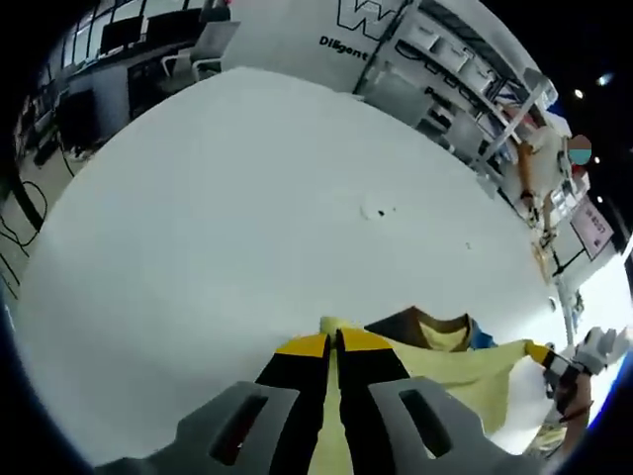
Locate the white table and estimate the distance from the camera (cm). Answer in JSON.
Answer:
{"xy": [247, 198], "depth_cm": 22.7}

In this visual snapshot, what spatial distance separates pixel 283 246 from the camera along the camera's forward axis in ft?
0.69

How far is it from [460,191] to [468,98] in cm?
238.8

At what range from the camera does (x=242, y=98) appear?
375 millimetres

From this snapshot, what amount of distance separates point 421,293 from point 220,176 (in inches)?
11.51

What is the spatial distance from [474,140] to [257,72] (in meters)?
2.12

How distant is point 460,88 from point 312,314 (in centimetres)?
285.4

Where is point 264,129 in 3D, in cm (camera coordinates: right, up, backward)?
(-9.9, 18.8, -32.1)

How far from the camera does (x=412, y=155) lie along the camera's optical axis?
0.50m

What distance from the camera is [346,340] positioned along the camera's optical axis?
9.3 centimetres

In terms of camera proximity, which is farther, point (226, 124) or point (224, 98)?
point (224, 98)

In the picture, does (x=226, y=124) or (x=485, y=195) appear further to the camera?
(x=485, y=195)

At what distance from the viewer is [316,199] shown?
0.26 m

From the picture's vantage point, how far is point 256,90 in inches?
16.63

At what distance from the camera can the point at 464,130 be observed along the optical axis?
1.52 m

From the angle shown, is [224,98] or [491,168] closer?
[224,98]

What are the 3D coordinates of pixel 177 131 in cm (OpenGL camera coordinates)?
(-23.5, 17.3, -25.0)

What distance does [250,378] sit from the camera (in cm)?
13.0
